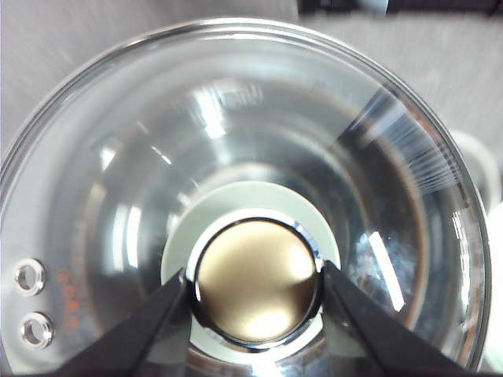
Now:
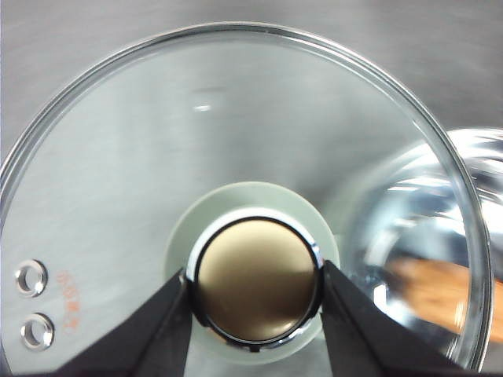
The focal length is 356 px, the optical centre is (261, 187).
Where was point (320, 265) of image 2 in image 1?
on the gripper
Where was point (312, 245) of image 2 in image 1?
moved
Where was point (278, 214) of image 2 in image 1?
moved
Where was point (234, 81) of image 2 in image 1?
out of view
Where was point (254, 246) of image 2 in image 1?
moved
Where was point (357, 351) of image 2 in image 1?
on the gripper
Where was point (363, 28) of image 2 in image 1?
out of view
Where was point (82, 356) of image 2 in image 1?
on the gripper
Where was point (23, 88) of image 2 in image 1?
out of view
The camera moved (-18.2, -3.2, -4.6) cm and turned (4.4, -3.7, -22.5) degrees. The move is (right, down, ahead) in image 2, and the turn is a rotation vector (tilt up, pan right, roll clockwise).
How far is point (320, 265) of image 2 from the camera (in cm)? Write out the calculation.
In image 1: it moves with the camera, so can't triangulate
Estimated depth: about 9.6 cm
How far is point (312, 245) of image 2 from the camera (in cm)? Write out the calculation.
In image 1: it moved, so can't triangulate
Estimated depth: about 9.6 cm
